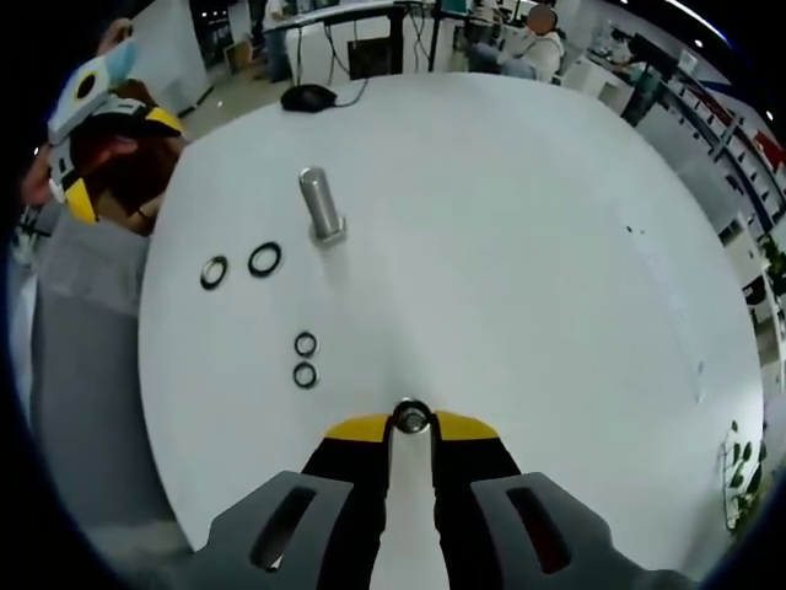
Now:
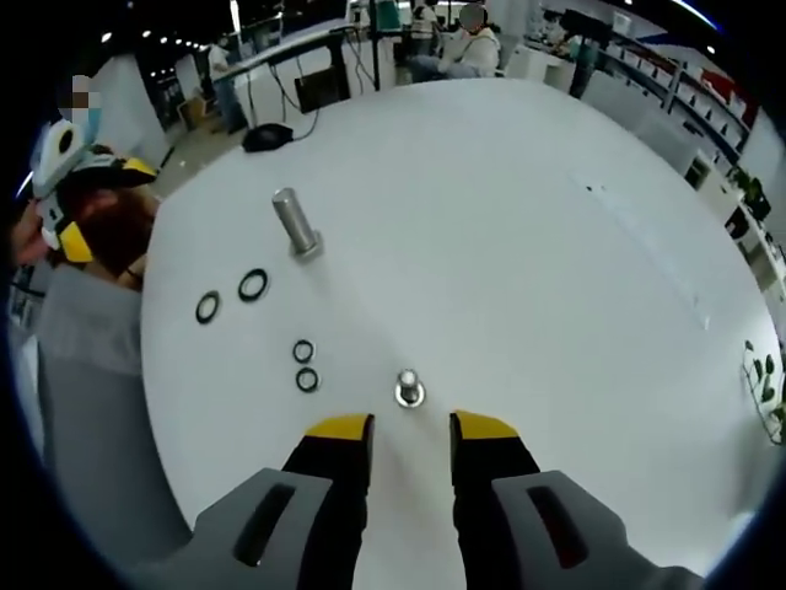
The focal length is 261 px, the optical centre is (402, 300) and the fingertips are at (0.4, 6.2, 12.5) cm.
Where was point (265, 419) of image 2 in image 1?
[256, 407]
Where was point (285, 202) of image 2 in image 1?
[313, 183]
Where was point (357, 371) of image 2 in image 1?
[359, 377]
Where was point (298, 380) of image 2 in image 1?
[296, 375]
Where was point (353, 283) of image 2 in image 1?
[371, 281]
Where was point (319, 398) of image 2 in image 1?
[315, 397]
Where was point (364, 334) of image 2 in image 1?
[373, 339]
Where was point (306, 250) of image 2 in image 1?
[327, 235]
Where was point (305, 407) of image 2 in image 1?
[299, 404]
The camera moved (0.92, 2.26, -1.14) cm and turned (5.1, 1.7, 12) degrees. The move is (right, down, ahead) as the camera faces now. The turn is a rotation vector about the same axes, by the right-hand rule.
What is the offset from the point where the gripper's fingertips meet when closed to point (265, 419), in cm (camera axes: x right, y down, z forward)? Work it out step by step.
In image 1: (256, 407)
Lens distortion: too large to triangulate
Estimated depth ≈ 15.6 cm
Right of the camera ≈ -9.9 cm
Down from the camera ≈ 8.7 cm
Offset = (right, down, depth) - fingertips = (-9.9, 8.7, 15.6) - (0.4, 6.2, 12.5) = (-10.3, 2.5, 3.1) cm
Would the fingertips close on that exact spot? no
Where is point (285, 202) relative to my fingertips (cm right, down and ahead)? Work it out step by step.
In image 1: (313, 183)
Lens distortion: too large to triangulate
Estimated depth ≈ 16.6 cm
Right of the camera ≈ -8.5 cm
Down from the camera ≈ -7.1 cm
Offset = (right, down, depth) - fingertips = (-8.5, -7.1, 16.6) - (0.4, 6.2, 12.5) = (-8.9, -13.3, 4.1) cm
Would the fingertips close on that exact spot? no
